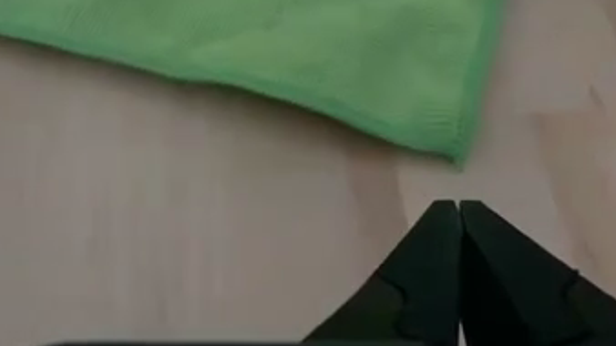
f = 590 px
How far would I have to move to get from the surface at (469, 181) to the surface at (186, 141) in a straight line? ~8.4 centimetres.
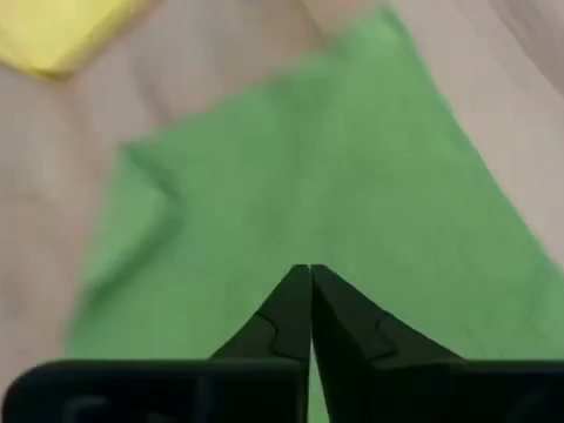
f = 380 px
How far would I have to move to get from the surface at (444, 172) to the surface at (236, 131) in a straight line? ~13.9 centimetres.
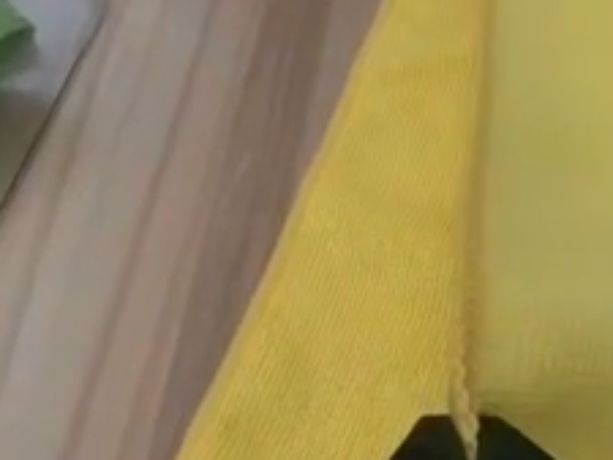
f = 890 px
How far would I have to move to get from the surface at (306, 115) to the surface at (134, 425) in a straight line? ~12.4 centimetres.
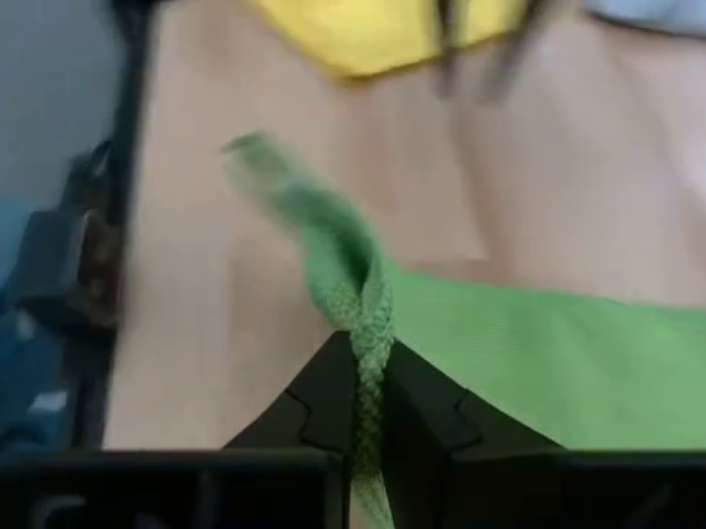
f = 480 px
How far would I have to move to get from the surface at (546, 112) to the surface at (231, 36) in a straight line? ~21.8 centimetres.
